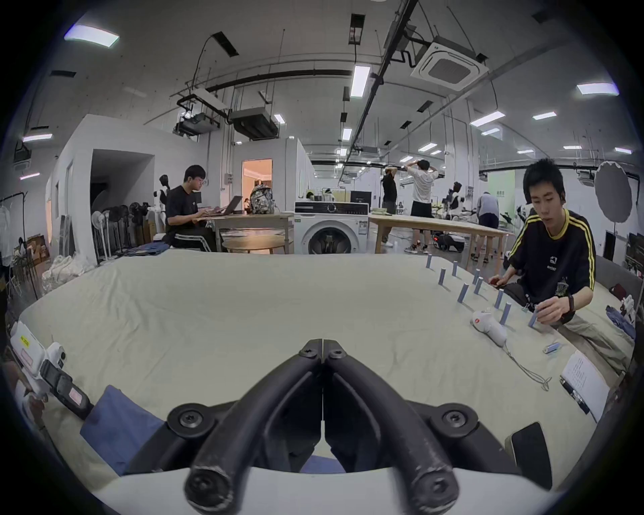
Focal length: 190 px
1. Estimate how far from the lens the surface at (253, 123) is. Give it in metres. Return JSON.
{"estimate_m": 4.38}
2. How far is the surface at (458, 352) from where the picture was taken, in metres? Return JSON.
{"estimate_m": 0.31}
3. need distance the surface at (253, 123) to the surface at (455, 129)
Give it in metres. Return JSON.
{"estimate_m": 6.45}
4. Is the surface at (245, 166) at a shallower depth than the surface at (171, 223)? Return JSON.
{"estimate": false}
